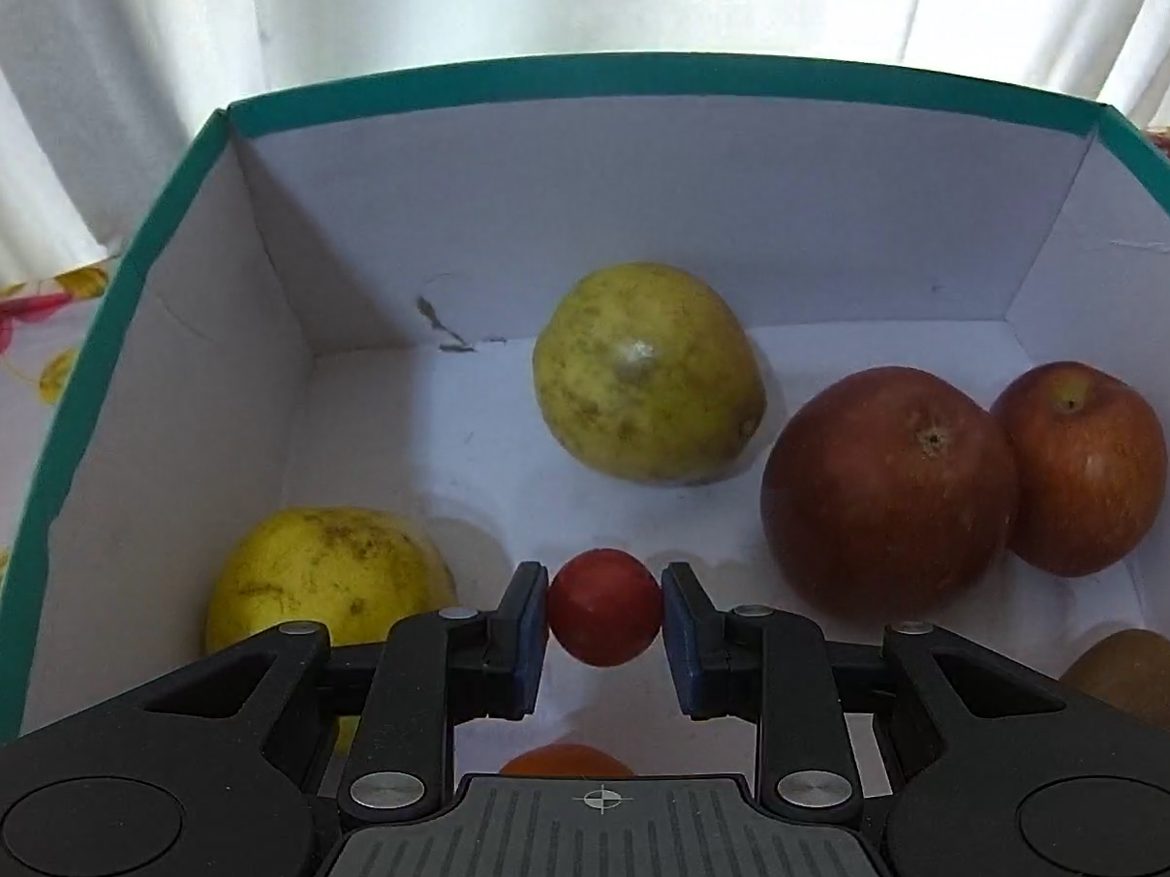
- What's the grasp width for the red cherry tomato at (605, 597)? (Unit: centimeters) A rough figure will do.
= 2
